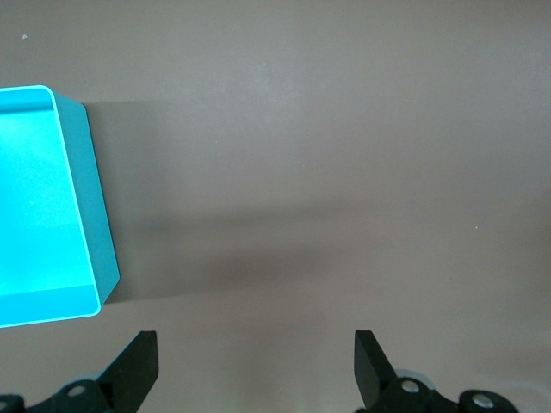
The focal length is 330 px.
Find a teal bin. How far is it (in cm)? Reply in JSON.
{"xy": [58, 261], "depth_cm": 56.6}
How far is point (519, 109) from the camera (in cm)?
57.1
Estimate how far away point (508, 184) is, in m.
0.60
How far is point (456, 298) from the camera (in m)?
0.64
